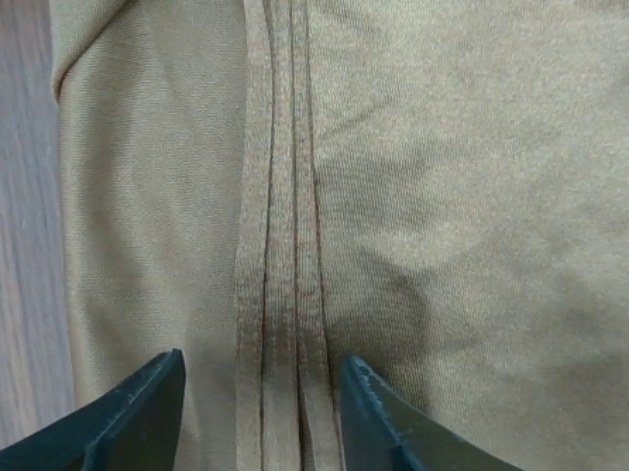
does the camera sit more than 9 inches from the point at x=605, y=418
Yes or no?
No.
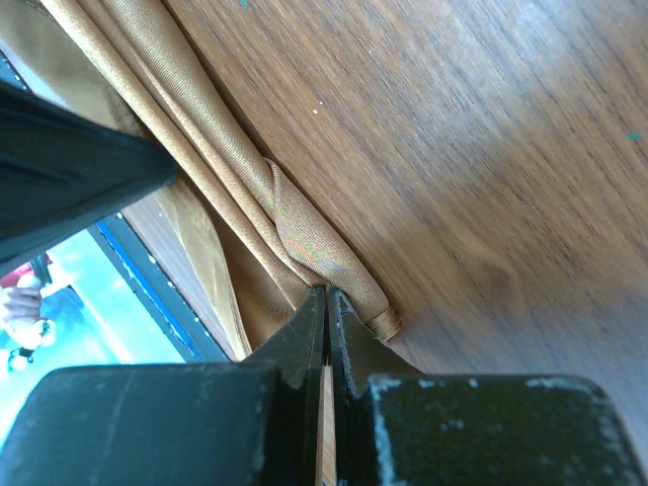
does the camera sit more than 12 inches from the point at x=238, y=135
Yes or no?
No.
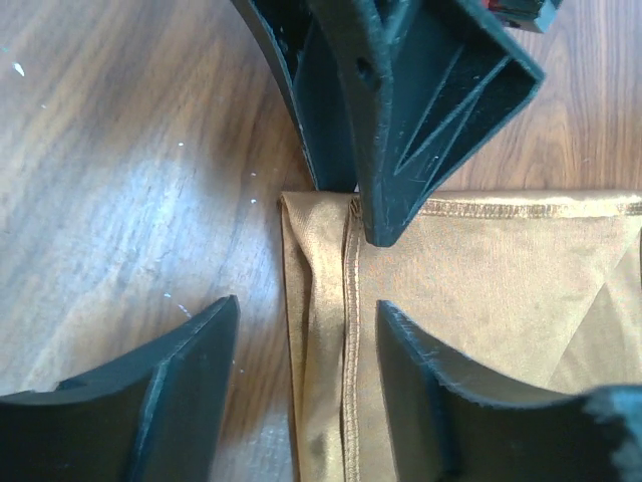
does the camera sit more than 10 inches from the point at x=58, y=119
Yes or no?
No.
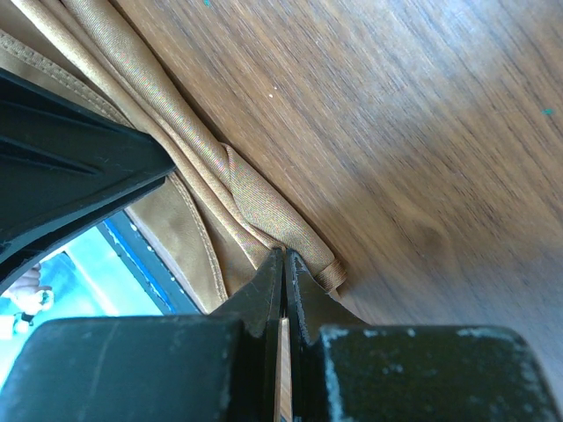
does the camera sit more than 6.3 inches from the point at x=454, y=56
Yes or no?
No.
